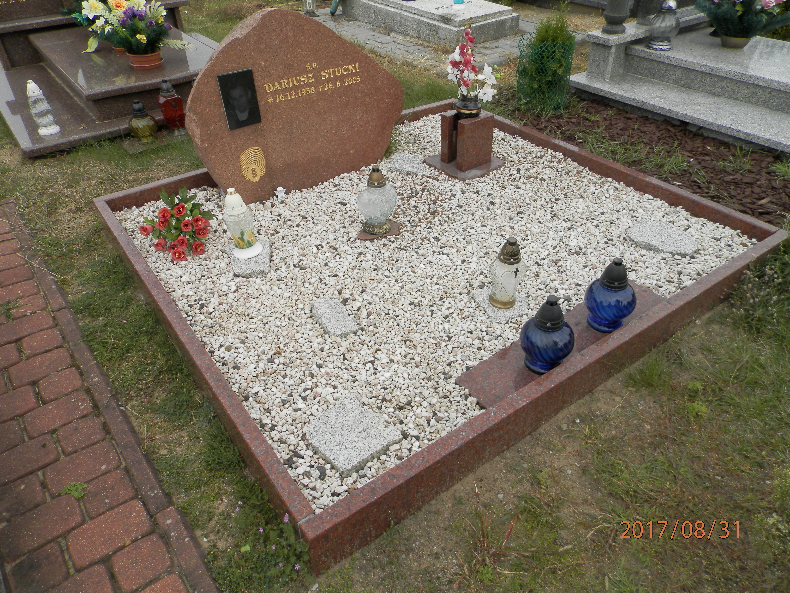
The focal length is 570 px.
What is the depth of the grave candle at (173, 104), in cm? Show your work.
Edges: (162, 79), (181, 135)
Real size ~ 33.0 cm
Size in pixels = sqrt((181 - 162)**2 + (135 - 79)**2) = 59 px
Distance from the camera = focal length * real size / size in pixels = 570 * 33.0 / 59 = 318.8 cm
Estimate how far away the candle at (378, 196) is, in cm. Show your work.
Edges: (378, 164), (364, 232)
Real size ~ 26.3 cm
Size in pixels = sqrt((378 - 364)**2 + (232 - 164)**2) = 69 px
Distance from the camera = focal length * real size / size in pixels = 570 * 26.3 / 69 = 217.3 cm
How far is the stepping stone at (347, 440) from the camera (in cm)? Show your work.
Edges: (322, 458), (381, 414)
Real size ~ 18.8 cm
Size in pixels = sqrt((381 - 322)**2 + (458 - 414)**2) = 74 px
Distance from the camera = focal length * real size / size in pixels = 570 * 18.8 / 74 = 144.8 cm
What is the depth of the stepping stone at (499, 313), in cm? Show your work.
Edges: (473, 297), (527, 310)
Real size ~ 18.3 cm
Size in pixels = sqrt((527 - 473)**2 + (310 - 297)**2) = 56 px
Distance from the camera = focal length * real size / size in pixels = 570 * 18.3 / 56 = 186.3 cm
